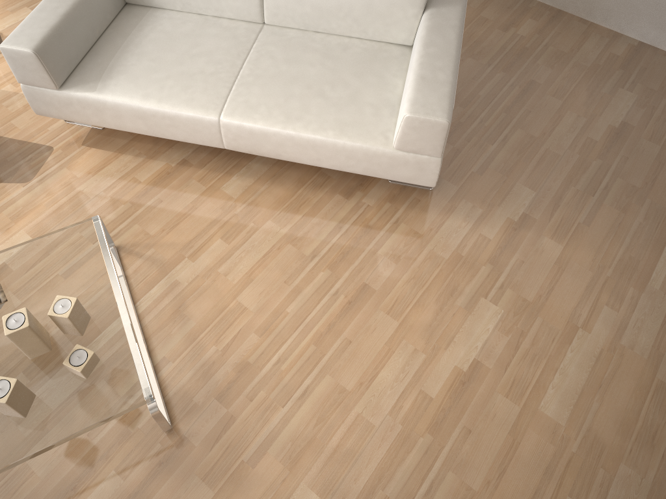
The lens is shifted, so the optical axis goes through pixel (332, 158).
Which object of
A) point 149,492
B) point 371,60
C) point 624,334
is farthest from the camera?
point 371,60

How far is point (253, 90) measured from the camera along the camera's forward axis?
233 centimetres

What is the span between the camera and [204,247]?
7.57 feet

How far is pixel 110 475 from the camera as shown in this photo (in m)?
1.77

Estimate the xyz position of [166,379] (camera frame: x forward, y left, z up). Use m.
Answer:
(1.96, 0.57, -0.76)

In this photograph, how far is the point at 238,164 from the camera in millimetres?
2589

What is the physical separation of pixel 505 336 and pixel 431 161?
69 cm

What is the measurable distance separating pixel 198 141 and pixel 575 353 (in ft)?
5.45

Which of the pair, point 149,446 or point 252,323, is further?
point 252,323

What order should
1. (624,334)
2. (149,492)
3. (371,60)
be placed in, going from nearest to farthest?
(149,492) → (624,334) → (371,60)

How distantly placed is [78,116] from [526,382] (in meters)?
2.05

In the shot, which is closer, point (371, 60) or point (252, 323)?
point (252, 323)

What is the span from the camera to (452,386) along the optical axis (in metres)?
1.96

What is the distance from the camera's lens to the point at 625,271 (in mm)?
2259

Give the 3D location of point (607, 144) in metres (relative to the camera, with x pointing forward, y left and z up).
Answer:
(2.70, -1.30, 0.07)

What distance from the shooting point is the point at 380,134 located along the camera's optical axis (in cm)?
219

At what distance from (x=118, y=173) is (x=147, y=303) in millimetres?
678

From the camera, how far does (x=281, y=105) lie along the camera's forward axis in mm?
2276

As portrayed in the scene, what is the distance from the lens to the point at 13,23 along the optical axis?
10.6 ft

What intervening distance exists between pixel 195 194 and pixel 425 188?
1004mm

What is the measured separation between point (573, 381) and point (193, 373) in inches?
52.0

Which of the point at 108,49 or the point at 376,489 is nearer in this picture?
the point at 376,489

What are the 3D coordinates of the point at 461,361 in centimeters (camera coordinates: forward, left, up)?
(202, -45, -72)
